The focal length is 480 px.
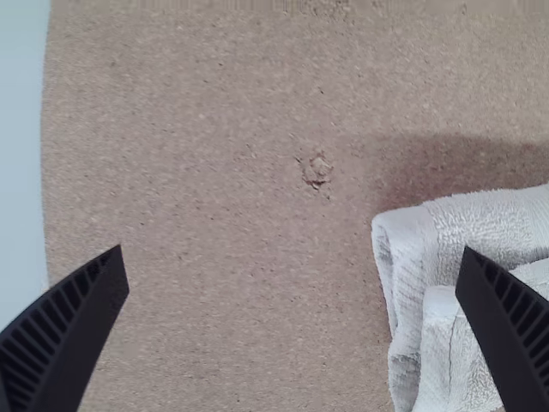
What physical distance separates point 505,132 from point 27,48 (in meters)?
0.23

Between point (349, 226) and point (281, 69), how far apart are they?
0.07 metres

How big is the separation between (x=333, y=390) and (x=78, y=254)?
0.13 meters

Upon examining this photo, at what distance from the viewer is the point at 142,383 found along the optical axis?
0.19 m

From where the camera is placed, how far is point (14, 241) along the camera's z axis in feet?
0.60

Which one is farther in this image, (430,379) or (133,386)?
(133,386)

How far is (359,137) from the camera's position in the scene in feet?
0.62

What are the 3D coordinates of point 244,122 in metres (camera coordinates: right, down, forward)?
(-0.020, -0.036, 0.184)

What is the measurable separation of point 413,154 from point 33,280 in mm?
178

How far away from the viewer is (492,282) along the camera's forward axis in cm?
10.8

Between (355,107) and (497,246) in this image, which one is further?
(355,107)

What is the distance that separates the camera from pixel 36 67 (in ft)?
0.57

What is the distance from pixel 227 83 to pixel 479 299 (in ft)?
0.41

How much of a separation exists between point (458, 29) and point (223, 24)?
0.10m

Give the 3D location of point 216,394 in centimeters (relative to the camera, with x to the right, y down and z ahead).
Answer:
(-3.5, 8.0, 19.5)

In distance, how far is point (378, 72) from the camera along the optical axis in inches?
7.31

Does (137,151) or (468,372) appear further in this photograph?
(137,151)

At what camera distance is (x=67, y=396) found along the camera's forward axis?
3.25 inches

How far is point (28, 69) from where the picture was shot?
17.5cm

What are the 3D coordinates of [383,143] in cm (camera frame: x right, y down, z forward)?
(3.6, -2.9, 18.9)

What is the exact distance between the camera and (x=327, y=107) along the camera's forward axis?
185 mm
